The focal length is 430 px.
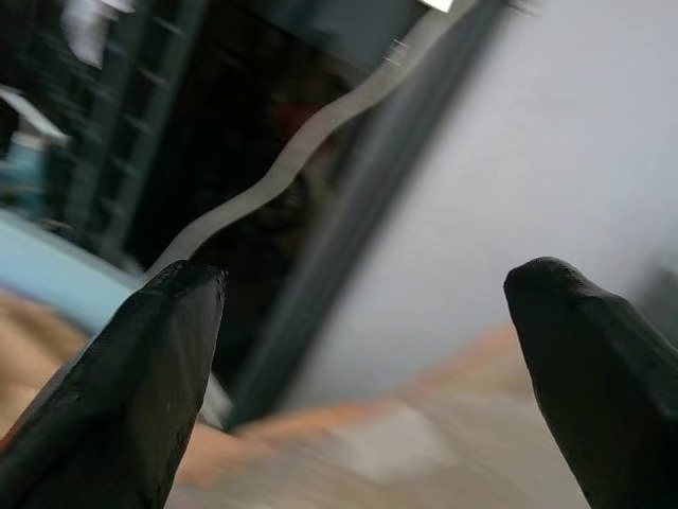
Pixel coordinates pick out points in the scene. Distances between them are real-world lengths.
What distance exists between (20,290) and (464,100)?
2.146 feet

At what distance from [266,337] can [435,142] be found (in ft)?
1.59

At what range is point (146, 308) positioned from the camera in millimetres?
71

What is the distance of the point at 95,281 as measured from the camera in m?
0.48

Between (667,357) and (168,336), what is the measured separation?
0.08 m

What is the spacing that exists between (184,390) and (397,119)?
2.156ft

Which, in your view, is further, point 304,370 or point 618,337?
point 304,370

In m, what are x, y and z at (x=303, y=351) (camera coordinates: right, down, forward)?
(-0.071, 0.202, 0.861)

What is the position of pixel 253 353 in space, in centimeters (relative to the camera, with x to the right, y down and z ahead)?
(-17.2, 20.7, 86.4)

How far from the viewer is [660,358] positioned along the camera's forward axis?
0.06 metres

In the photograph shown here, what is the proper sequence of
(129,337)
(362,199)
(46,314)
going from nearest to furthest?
(129,337) → (46,314) → (362,199)

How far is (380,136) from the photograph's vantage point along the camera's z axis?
69.5 cm

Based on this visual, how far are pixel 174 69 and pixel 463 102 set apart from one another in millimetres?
771

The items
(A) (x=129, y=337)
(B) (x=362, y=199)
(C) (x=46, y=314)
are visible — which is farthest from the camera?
(B) (x=362, y=199)

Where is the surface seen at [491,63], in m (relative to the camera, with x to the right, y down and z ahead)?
(0.231, -0.285, 0.645)

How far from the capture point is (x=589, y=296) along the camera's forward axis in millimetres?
76

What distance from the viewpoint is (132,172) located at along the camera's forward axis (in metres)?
1.18

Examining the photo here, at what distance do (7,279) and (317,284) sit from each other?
0.46 m

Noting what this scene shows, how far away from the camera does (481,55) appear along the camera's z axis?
65.6cm

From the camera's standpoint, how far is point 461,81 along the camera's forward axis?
0.67 meters

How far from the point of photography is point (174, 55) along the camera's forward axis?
1067mm

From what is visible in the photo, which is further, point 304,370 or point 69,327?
point 304,370

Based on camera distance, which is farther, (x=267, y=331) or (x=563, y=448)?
(x=267, y=331)
